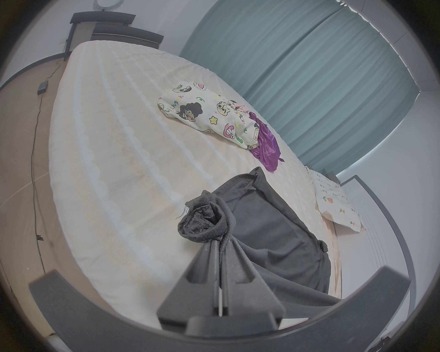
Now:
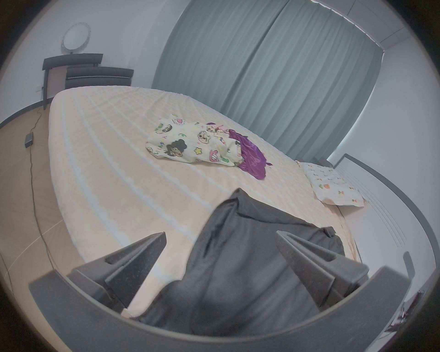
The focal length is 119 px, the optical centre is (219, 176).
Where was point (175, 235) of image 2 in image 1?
[163, 202]
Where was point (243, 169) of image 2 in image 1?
[255, 155]
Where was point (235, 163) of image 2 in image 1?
[248, 146]
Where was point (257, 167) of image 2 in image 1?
[270, 158]
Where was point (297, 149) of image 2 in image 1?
[310, 156]
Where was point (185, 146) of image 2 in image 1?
[201, 112]
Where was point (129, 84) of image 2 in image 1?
[156, 47]
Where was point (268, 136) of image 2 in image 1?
[285, 134]
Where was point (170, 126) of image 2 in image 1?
[189, 87]
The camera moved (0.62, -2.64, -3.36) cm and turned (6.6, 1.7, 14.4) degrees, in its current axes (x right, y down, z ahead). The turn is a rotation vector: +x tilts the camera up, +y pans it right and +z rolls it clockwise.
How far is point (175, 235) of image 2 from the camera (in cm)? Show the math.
In image 1: (163, 202)
Lens distortion: too large to triangulate
Depth: about 17.1 cm
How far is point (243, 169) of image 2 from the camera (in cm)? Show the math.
In image 1: (255, 155)
Lens distortion: small
Corrected for the turn = (255, 155) rotated by (-6.6, -1.7, -14.4) degrees = (246, 161)
Parallax in y = 161 - 169 = -8 px, too small to triangulate
Depth: about 43.8 cm
